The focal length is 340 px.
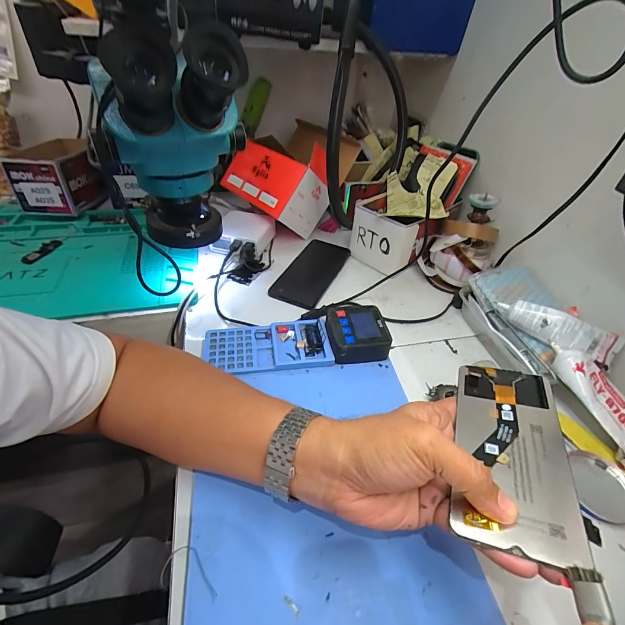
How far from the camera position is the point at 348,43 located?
0.432 metres

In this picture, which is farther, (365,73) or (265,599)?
(365,73)

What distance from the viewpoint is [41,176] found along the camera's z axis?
0.572 meters

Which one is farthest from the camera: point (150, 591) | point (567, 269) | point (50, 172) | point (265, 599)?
point (50, 172)

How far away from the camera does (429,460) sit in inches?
7.93

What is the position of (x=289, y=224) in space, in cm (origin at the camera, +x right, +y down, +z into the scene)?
(-3.8, -14.8, 56.7)

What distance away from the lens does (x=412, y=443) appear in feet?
0.662

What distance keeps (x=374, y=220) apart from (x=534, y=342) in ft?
0.913

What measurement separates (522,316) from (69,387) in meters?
0.471

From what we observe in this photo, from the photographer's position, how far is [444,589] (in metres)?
0.253

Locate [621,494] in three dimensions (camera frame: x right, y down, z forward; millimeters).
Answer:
(287, 169, 316)

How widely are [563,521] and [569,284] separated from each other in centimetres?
33.9

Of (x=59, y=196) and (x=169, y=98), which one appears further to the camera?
(x=59, y=196)

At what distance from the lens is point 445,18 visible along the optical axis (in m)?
0.602

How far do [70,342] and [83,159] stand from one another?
1.655ft

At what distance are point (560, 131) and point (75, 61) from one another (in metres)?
0.650

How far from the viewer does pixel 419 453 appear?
0.200m

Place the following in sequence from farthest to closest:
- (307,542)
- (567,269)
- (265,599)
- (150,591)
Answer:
(567,269) > (150,591) > (307,542) > (265,599)

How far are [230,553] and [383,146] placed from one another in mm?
710

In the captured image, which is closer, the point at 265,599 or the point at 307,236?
the point at 265,599

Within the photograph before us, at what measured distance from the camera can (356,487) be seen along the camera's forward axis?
0.720ft

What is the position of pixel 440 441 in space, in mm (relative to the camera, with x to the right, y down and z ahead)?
(77, 77, 203)

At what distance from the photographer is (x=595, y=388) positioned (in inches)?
14.11
